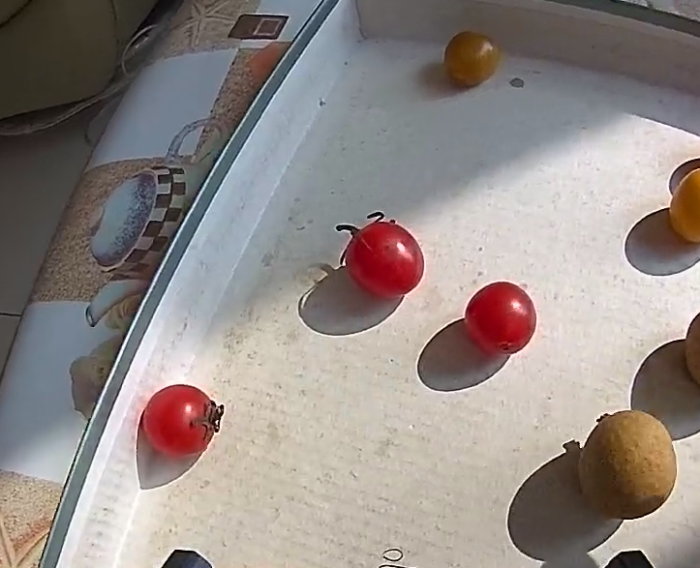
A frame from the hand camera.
Of the point at (309, 214) and the point at (166, 489), nearest the camera position is the point at (166, 489).
In this photo, of the point at (41, 46) and the point at (66, 339), the one closer to the camera is the point at (66, 339).
Measured from the camera, the point at (600, 394) is 15.8 cm away.
The distance between the lens and the point at (563, 164) is 20.0 cm.
